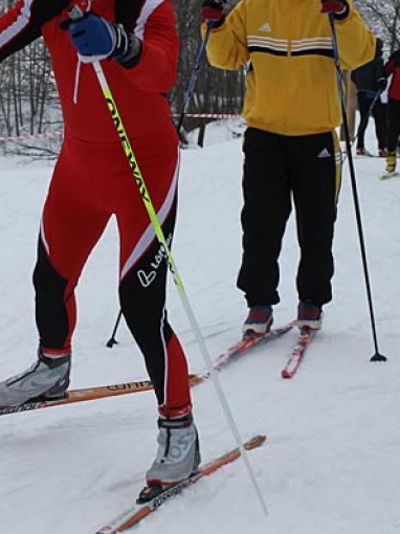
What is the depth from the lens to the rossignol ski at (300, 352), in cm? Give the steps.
Edges: (309, 328), (283, 379)
True span across the line of sight ≈ 31.0 cm
Apparent span = √((309 − 283)² + (379 − 328)²) = 57 px
Focal length ≈ 850 px
Depth = focal length × true span ÷ apparent span = 850 × 31.0 ÷ 57 = 462.3 cm
